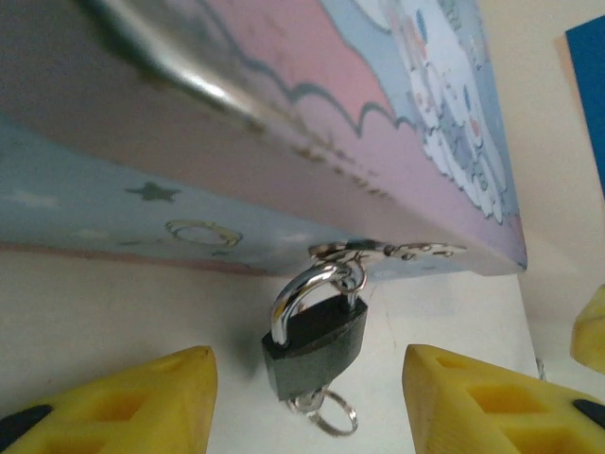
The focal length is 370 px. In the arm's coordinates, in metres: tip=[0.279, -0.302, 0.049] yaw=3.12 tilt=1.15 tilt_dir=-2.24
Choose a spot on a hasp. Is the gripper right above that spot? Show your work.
Hasp: pixel (383, 251)
Going straight down, the gripper lands at: (268, 365)
Error right in the image ≈ 0.004 m
Error up in the image ≈ 0.026 m
Image right, in the arm's axes = (cos(yaw), sin(yaw)) = (cos(3.12), sin(3.12)) = (-1.000, 0.022)
Image up, in the arm's axes = (-sin(yaw), cos(yaw)) = (-0.022, -1.000)
Move = error right × image right + error up × image up = 0.004 × (-1.000, 0.022) + 0.026 × (-0.022, -1.000) = (-0.005, -0.026) m
New position = tip + move = (0.279, -0.302) + (-0.005, -0.026) = (0.274, -0.328) m
Length of the move = √((-0.005)² + (-0.026)²) = 0.026 m
Lined up (within 0.02 m)? 0.026 ≥ 0.02, so no
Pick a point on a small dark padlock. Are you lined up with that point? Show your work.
Small dark padlock: pixel (317, 340)
Going straight down, the gripper lands at: (268, 365)
Error right in the image ≈ 0.012 m
Error up in the image ≈ 0.006 m
Image right, in the arm's axes = (cos(yaw), sin(yaw)) = (cos(3.12), sin(3.12)) = (-1.000, 0.022)
Image up, in the arm's axes = (-sin(yaw), cos(yaw)) = (-0.022, -1.000)
Move = error right × image right + error up × image up = 0.012 × (-1.000, 0.022) + 0.006 × (-0.022, -1.000) = (-0.012, -0.006) m
New position = tip + move = (0.279, -0.302) + (-0.012, -0.006) = (0.267, -0.308) m
Length of the move = √((-0.012)² + (-0.006)²) = 0.013 m
Lined up (within 0.02 m)? 0.013 < 0.02, so yes
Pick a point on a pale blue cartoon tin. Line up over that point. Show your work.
Pale blue cartoon tin: pixel (284, 104)
Going straight down, the gripper lands at: (268, 365)
Error right in the image ≈ -0.056 m (measured parallel to the ground, though from here the point appears right of the landing spot)
Error up in the image ≈ 0.025 m
Image right, in the arm's axes = (cos(yaw), sin(yaw)) = (cos(3.12), sin(3.12)) = (-1.000, 0.022)
Image up, in the arm's axes = (-sin(yaw), cos(yaw)) = (-0.022, -1.000)
Move = error right × image right + error up × image up = -0.056 × (-1.000, 0.022) + 0.025 × (-0.022, -1.000) = (0.055, -0.026) m
New position = tip + move = (0.279, -0.302) + (0.055, -0.026) = (0.334, -0.328) m
Length of the move = √(0.055² + (-0.026)²) = 0.061 m
Lined up before the move (within 0.02 m)? 0.061 ≥ 0.02, so no
